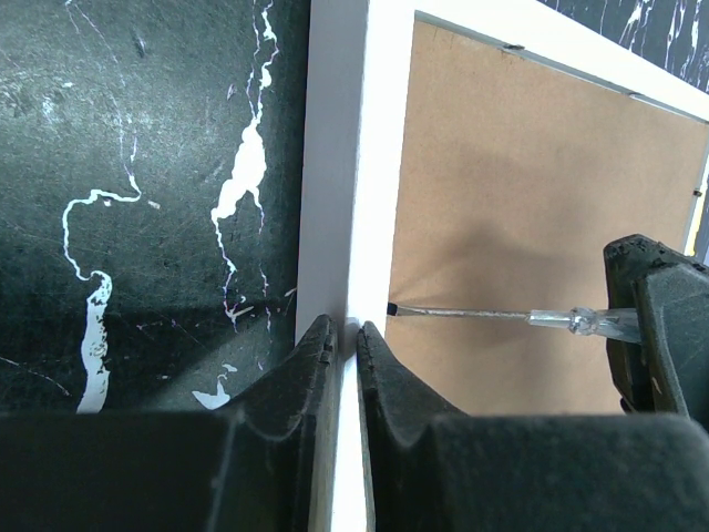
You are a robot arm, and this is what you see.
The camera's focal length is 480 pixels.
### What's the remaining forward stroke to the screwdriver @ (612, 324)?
0.014 m.

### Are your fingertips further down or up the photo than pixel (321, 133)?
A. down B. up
A

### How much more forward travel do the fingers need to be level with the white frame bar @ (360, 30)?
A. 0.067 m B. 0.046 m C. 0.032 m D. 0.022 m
B

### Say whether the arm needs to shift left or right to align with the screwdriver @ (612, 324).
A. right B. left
A

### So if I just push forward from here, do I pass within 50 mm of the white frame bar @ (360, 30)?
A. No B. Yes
A

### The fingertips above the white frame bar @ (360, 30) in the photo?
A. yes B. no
B

